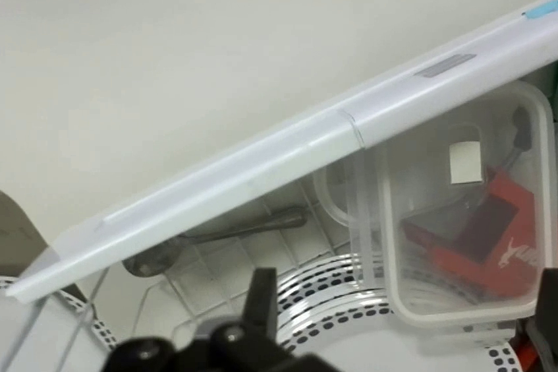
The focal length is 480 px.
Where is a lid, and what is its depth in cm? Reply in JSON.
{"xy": [467, 168], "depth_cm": 36.5}
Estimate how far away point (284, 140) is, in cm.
29.8
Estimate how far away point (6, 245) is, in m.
0.542
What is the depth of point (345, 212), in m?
0.392
